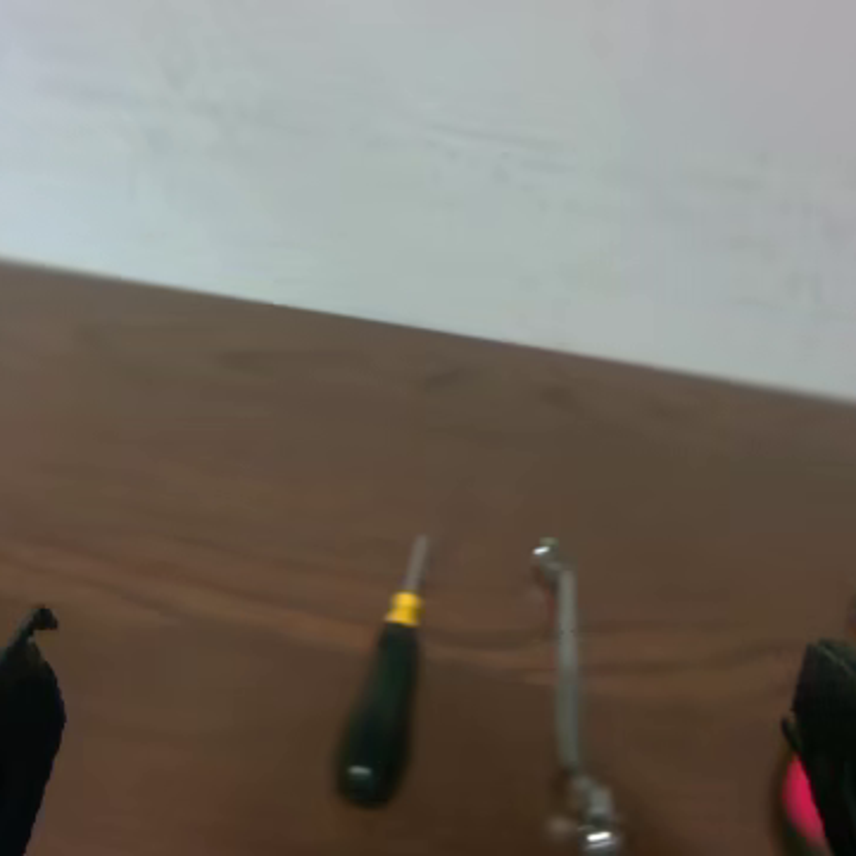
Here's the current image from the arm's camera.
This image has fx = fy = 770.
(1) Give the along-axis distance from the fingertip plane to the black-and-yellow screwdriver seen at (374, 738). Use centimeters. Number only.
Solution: 12.4
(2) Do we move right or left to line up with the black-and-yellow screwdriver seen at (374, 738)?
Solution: left
